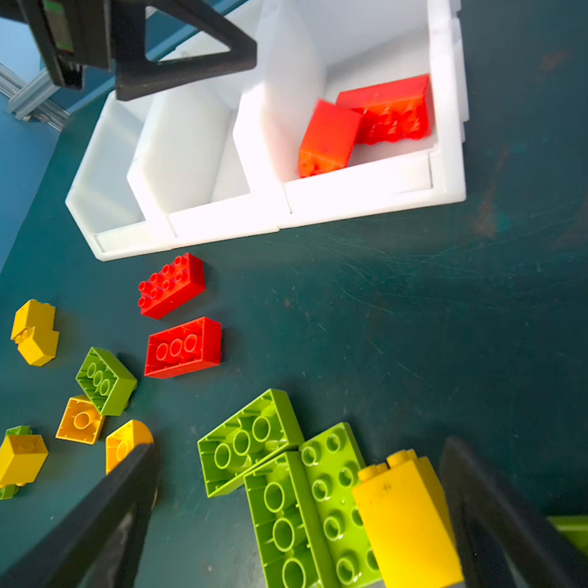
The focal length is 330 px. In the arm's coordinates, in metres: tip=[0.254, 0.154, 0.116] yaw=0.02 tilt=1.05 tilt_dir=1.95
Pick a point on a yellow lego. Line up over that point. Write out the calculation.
Yellow lego: pixel (405, 520)
Going straight down, the gripper lands at: (381, 457)
Error right in the image ≈ 0.013 m
Error up in the image ≈ -0.021 m
Image right, in the arm's axes = (cos(yaw), sin(yaw)) = (cos(0.02), sin(0.02)) = (1.000, 0.020)
Image up, in the arm's axes = (-sin(yaw), cos(yaw)) = (-0.020, 1.000)
Move = error right · image right + error up · image up = 0.013 · (1.000, 0.020) + (-0.021) · (-0.020, 1.000) = (0.013, -0.021) m
Goal = tip + move = (0.254, 0.154) + (0.013, -0.021) = (0.267, 0.133) m
Distance to move = √(0.013² + (-0.021)²) = 0.025 m
Lined up before the move (within 0.02 m)? 0.025 ≥ 0.02, so no
